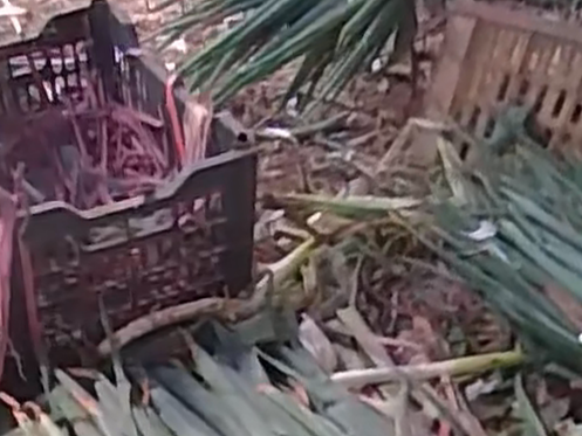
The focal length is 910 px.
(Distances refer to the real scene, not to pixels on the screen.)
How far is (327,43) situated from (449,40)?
7.57 inches

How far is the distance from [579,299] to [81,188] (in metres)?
0.63

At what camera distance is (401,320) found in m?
1.15

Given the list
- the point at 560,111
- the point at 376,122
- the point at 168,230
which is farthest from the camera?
the point at 376,122

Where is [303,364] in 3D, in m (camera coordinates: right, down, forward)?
(0.014, 0.167, 1.057)

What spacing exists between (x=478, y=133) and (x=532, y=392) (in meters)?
0.43

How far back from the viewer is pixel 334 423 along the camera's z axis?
3.213 ft

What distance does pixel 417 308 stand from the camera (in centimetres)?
118.1

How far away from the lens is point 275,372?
102.5 cm

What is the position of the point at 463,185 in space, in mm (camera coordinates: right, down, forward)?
(225, -41, 1317)

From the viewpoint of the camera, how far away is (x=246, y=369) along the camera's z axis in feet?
3.41

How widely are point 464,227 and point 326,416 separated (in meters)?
0.37

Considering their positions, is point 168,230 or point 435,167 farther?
point 435,167

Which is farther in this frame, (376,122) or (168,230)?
(376,122)

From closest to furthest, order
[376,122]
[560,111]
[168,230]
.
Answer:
[168,230] → [560,111] → [376,122]

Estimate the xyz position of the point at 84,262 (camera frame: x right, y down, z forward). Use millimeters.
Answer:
(-231, 49, 1012)

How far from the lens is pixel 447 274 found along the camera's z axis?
3.963 ft

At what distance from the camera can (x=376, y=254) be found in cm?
119.8

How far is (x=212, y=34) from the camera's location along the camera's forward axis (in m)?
1.61

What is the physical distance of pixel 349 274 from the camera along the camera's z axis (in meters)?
1.19

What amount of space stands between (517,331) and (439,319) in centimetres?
9.0

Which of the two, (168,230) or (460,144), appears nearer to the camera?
(168,230)

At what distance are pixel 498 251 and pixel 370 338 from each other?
204 millimetres
